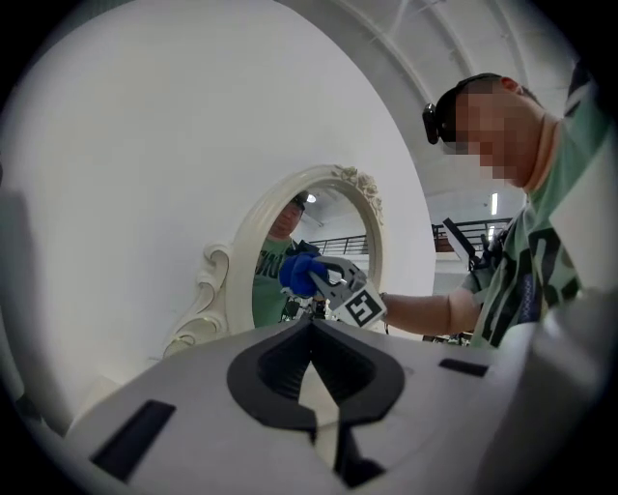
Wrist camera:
If I'm looking through this camera, how far away is the spot at (x=232, y=330), in cm?
The spot at (x=232, y=330) has a depth from the camera of 23.9 centimeters.
Is the spot at (x=316, y=176) further back in the scene than the spot at (x=322, y=328)? Answer yes or no.
Yes.
Between the spot at (x=238, y=291) and the spot at (x=389, y=305), what's closest to the camera?
Depth-wise, of the spot at (x=238, y=291) and the spot at (x=389, y=305), the nearer is the spot at (x=238, y=291).
Could you estimate how far the spot at (x=285, y=159) is from the camera, in cm?
Looking through the camera, the spot at (x=285, y=159) is about 33.4 centimeters away.
